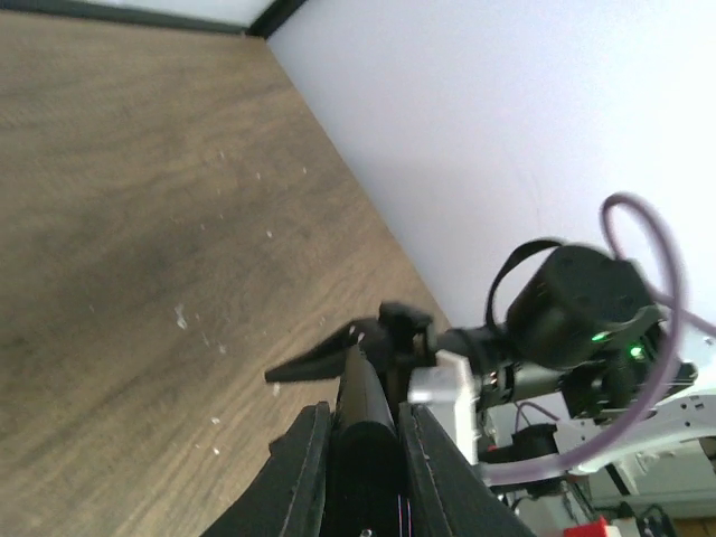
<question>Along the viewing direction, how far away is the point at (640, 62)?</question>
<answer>It's 648 millimeters away.</answer>
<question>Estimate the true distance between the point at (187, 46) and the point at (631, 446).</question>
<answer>Approximately 720 millimeters.</answer>
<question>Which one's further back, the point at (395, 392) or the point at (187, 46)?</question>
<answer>The point at (187, 46).</answer>
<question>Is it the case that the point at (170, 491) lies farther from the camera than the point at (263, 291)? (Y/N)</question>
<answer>N.</answer>
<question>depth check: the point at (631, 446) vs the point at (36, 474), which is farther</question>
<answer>It would be the point at (631, 446).</answer>
